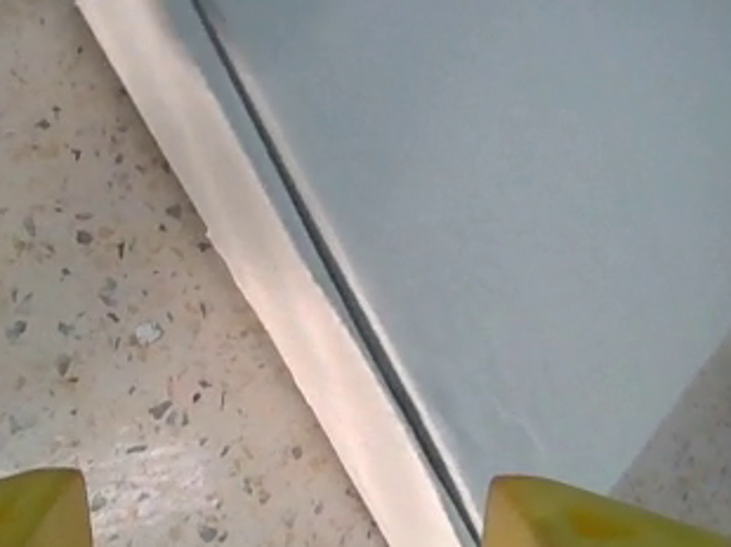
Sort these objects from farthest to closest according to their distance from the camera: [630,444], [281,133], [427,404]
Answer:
[630,444]
[427,404]
[281,133]

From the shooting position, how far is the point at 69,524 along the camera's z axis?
0.280ft

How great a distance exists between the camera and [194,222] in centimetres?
15.5

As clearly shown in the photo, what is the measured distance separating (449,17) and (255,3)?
3.6 cm

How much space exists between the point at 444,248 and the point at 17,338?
6.8 cm

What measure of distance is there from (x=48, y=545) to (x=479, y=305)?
0.091 meters

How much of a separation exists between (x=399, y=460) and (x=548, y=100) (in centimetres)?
6.7

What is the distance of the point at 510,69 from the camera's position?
0.153 m

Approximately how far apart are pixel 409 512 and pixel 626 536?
0.098m

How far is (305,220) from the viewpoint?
0.132m

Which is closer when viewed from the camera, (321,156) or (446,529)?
(321,156)

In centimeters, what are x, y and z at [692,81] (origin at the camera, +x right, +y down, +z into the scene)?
(6.5, -3.9, 18.7)

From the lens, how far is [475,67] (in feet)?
0.484

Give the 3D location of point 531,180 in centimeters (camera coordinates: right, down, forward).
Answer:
(2.8, -1.6, 16.0)

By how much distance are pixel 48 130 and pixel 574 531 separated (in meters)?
0.097

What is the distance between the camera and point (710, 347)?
20.5 cm

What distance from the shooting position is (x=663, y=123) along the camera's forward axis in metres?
0.183

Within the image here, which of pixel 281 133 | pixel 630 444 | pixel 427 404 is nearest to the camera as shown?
pixel 281 133

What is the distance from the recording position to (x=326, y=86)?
5.09 inches

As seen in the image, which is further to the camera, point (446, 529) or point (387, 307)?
point (446, 529)

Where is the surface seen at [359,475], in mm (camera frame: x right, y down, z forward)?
(-2, 38, 181)

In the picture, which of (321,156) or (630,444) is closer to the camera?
(321,156)

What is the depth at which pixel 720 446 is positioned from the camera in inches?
10.71
